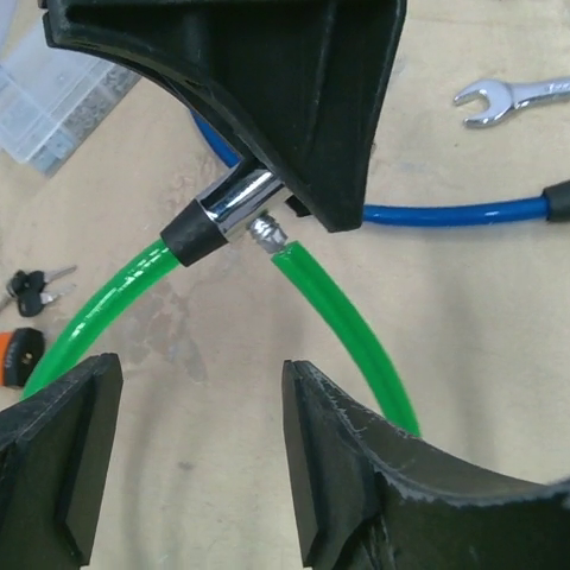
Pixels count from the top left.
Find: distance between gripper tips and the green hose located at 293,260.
Approximately 0.065 metres.

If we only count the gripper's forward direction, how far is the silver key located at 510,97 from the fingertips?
Approximately 0.213 metres.

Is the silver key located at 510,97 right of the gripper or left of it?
Right.

